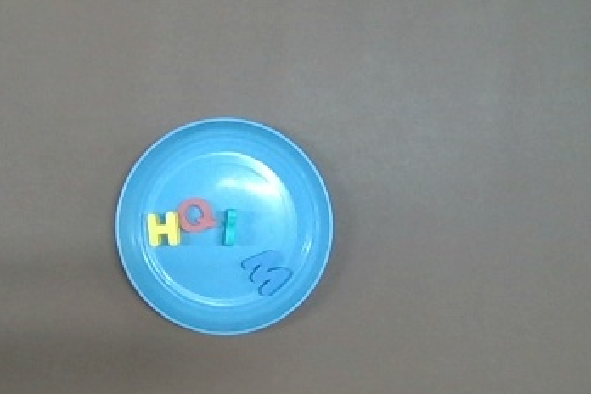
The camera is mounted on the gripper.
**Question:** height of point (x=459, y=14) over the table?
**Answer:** 0.0 inches.

